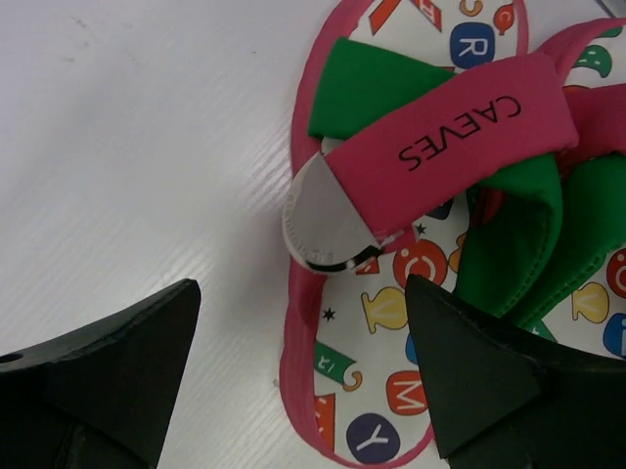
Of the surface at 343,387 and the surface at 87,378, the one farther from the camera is the surface at 343,387.
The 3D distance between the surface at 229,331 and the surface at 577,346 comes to 7.0 in.
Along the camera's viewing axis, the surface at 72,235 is 7.8 in out.
